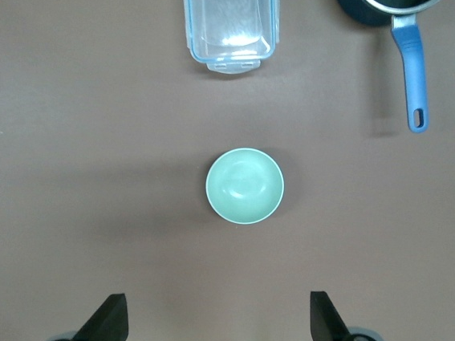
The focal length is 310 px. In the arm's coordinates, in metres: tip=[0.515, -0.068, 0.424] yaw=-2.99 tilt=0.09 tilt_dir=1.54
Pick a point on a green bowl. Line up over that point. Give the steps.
Green bowl: at (245, 180)
Spot straight below the gripper: (234, 171)
Gap right in the image ≈ 0.021 m
Gap up in the image ≈ -0.016 m
Image right, in the arm's axes = (cos(yaw), sin(yaw)) = (cos(-2.99), sin(-2.99)) = (-0.989, -0.151)
Image up, in the arm's axes = (-sin(yaw), cos(yaw)) = (0.151, -0.989)
Move = gap right * image right + gap up * image up = 0.021 * (-0.989, -0.151) + (-0.016) * (0.151, -0.989) = (-0.023, 0.013) m
Goal = tip + move = (0.515, -0.068) + (-0.023, 0.013) = (0.492, -0.055) m
Length of the move = sqrt((-0.023)^2 + 0.013^2) = 0.026 m
Lined up before moving (within 0.02 m)? 0.026 >= 0.02, so no
